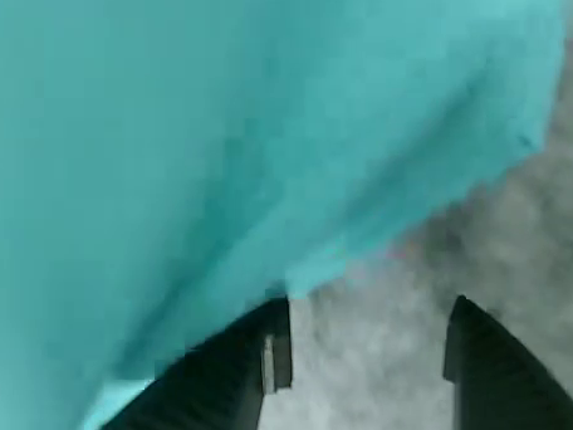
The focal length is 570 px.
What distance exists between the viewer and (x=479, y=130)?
108mm

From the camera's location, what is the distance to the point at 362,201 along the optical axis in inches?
4.53

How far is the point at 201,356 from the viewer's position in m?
0.111

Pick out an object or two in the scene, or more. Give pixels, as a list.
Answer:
- teal shirt [175,107]

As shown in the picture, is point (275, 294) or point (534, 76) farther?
point (275, 294)

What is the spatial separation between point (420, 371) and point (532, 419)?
0.049m

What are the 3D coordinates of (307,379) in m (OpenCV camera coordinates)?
(0.005, 0.040, 0.137)

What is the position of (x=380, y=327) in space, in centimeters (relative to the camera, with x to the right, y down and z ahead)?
(2.2, 2.6, 13.0)

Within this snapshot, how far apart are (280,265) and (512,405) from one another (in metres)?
0.053

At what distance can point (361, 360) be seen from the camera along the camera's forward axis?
0.441ft

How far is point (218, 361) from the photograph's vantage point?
10.9 centimetres

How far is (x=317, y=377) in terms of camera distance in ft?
0.449

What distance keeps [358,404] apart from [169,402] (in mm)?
58

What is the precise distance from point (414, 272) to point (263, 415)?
5.3 cm

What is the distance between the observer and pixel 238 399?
0.325 ft

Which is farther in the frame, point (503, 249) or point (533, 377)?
point (503, 249)

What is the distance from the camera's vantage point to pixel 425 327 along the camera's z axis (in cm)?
13.0

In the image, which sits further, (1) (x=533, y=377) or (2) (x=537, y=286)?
(2) (x=537, y=286)
